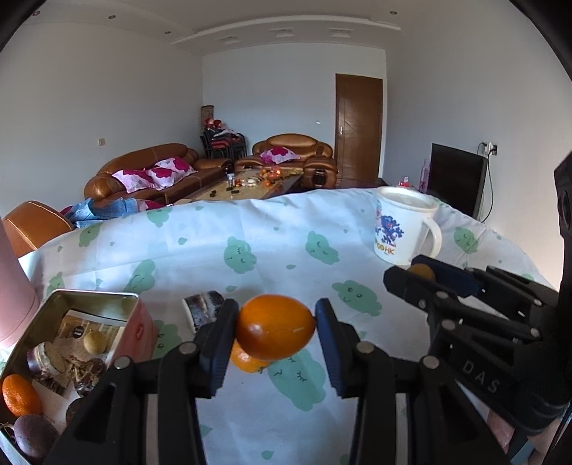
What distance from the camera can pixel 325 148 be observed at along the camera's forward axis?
363.7cm

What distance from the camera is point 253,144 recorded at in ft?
13.454

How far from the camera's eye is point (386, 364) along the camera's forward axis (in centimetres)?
6.4

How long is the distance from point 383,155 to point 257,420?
4535mm

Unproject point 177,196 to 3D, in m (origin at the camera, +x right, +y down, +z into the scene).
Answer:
(-1.148, -0.395, 2.204)

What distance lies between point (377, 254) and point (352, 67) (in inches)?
175.49

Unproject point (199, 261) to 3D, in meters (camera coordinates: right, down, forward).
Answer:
(-0.122, 0.040, 0.303)

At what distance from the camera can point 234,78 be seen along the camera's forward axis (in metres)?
3.622

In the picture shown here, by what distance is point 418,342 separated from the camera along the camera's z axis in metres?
0.180

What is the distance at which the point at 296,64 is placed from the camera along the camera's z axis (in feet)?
11.183

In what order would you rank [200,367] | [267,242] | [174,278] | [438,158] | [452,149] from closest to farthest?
1. [200,367]
2. [174,278]
3. [267,242]
4. [452,149]
5. [438,158]

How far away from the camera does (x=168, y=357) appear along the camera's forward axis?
6.4 cm

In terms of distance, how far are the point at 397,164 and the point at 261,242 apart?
370.1 cm

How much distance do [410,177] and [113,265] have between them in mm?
3432

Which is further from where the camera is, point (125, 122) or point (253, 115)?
point (253, 115)

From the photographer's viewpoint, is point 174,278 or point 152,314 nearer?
point 152,314

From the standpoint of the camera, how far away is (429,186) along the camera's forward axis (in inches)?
66.84

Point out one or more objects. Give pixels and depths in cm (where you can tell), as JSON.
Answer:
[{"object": "dark purple fruit", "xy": [35, 437]}, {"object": "tangerine", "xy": [20, 397]}, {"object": "open metal tin", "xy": [98, 302], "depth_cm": 17.4}]
